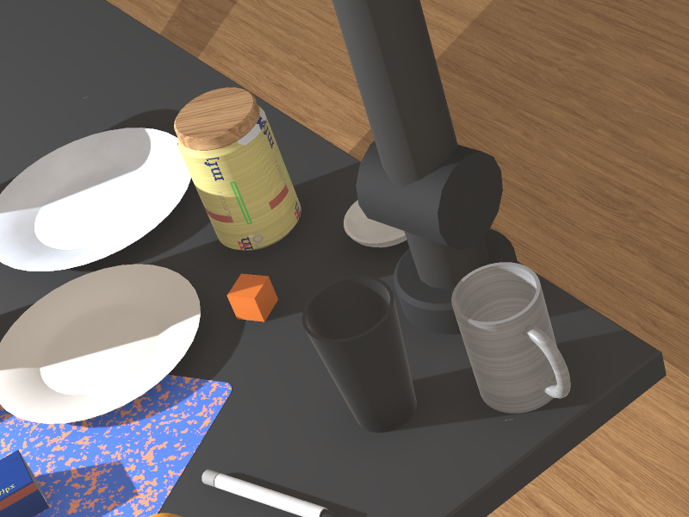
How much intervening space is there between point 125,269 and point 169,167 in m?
0.156

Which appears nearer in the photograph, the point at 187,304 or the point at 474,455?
the point at 474,455

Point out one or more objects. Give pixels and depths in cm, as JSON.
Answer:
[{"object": "plate", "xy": [96, 343], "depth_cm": 132.9}, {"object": "jar", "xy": [237, 168], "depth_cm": 130.8}]

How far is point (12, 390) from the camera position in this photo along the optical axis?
1.298m

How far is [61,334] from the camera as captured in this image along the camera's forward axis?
1.353 metres

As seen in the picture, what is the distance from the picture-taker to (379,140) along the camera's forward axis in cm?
112.5

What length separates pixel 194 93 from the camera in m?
1.617

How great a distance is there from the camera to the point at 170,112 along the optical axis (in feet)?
5.252

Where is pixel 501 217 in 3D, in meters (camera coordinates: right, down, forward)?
(0.284, -0.074, 2.663)

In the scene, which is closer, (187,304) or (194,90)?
(187,304)

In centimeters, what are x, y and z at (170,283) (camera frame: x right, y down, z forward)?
(-16.0, 2.3, 135.0)

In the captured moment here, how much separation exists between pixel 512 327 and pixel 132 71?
769 millimetres

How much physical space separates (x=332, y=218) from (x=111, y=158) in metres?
0.298

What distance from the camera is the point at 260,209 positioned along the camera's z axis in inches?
52.77

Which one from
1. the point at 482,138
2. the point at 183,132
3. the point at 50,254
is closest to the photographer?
the point at 183,132

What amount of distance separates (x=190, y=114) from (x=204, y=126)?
1.14 inches

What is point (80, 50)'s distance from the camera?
1765mm

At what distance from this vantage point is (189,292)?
1.330m
